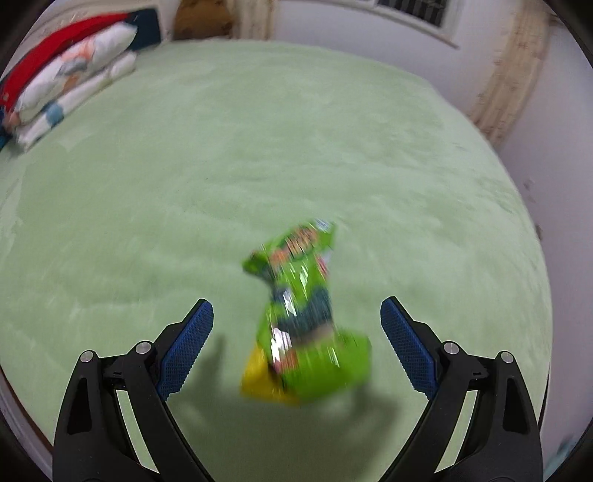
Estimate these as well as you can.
**What distance is the surface at (436, 348) from the camera at (cm)? Leave out the unit.**
6.8

**The surface at (364, 248) and the surface at (436, 348): distance (cm)? Leave out the unit.**
14.0

**Tell me how far it is between the surface at (370, 316) and the surface at (371, 240). Measure in cm. Leave out the unit.**
7.6

